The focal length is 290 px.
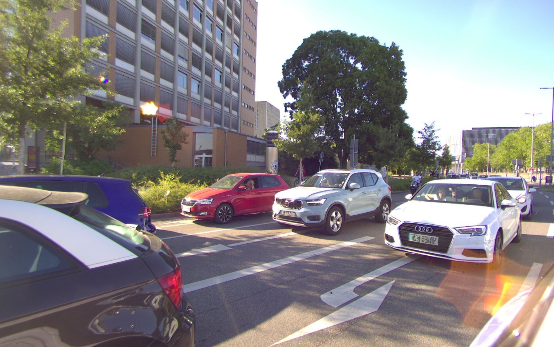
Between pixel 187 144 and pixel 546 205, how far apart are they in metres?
25.9

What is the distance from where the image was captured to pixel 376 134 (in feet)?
105

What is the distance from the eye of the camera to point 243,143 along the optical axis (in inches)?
1268

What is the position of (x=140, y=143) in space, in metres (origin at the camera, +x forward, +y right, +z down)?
(28.74, -13.74, -2.89)

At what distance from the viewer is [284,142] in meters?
15.3

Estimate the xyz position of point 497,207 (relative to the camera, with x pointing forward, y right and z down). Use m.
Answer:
(5.07, 3.84, 0.57)

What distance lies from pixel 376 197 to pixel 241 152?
24456mm

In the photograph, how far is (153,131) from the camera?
2842 centimetres

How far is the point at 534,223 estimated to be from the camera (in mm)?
8921

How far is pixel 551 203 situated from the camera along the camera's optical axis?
15309mm

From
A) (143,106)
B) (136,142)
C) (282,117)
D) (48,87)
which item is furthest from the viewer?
(143,106)

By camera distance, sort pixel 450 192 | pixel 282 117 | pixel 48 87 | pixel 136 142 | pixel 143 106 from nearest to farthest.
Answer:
1. pixel 450 192
2. pixel 48 87
3. pixel 282 117
4. pixel 136 142
5. pixel 143 106

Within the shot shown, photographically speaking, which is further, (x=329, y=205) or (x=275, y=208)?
(x=275, y=208)

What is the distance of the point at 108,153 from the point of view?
29.5 m

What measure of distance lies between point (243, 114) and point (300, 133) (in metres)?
47.9

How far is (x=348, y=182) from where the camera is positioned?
27.9 ft

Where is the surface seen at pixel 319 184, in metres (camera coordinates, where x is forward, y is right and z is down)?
(7.80, 1.16, 0.29)

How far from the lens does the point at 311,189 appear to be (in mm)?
7304

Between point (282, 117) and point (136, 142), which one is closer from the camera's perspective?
point (282, 117)

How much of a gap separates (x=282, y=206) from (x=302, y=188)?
71 cm

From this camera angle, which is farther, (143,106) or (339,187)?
(143,106)

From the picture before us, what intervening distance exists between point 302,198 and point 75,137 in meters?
25.6

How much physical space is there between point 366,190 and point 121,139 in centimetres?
2390
